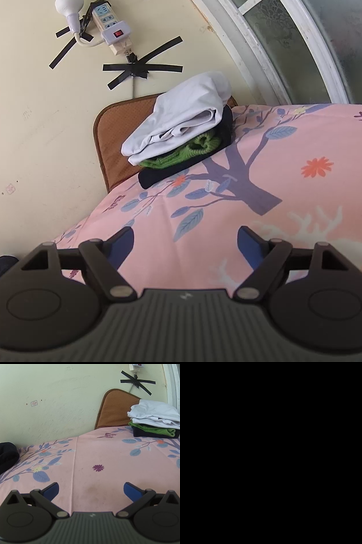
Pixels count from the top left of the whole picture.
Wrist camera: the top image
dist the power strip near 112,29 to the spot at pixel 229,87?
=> Roughly 31.3cm.
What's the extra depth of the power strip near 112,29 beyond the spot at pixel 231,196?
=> It's 17.2cm deeper.
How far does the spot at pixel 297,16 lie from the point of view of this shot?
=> Roughly 25.6cm.
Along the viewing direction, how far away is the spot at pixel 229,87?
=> Around 36.9cm.
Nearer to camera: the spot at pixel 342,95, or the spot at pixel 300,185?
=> The spot at pixel 300,185 is closer to the camera.
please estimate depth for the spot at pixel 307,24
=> Maybe 25.3cm.
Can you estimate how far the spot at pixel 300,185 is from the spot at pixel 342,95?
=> About 27.4cm.
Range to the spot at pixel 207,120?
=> The depth is 30.9cm.
